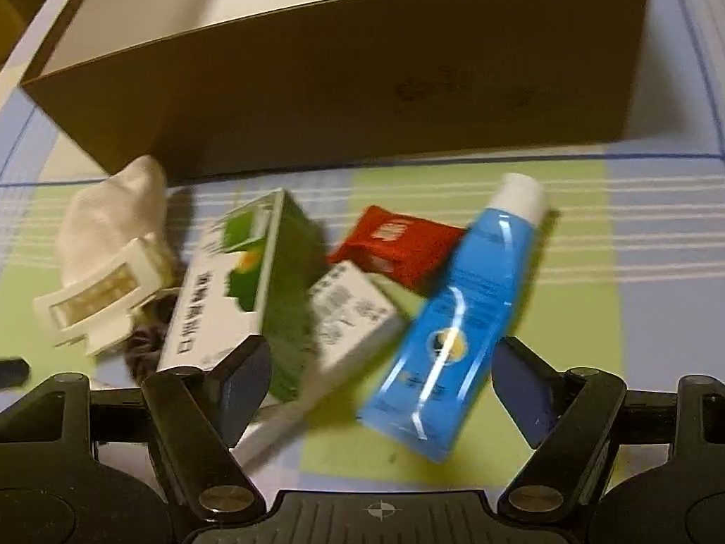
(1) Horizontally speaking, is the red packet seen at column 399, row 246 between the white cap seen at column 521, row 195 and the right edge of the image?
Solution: no
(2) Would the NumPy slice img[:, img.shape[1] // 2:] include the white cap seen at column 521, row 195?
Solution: yes
